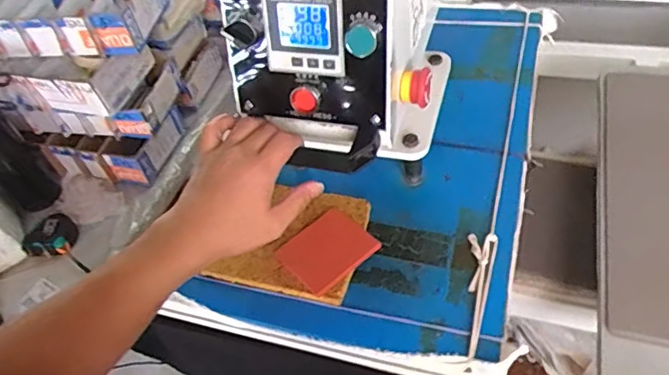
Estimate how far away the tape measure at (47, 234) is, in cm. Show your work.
Opposite edges: (24, 236), (79, 236)
Actual size ~ 9.8 cm
Size in the image = 79 - 24 = 55 px
Focal length ~ 530 px
Distance = focal length * actual size / size in the image = 530 * 9.8 / 55 = 94.4 cm
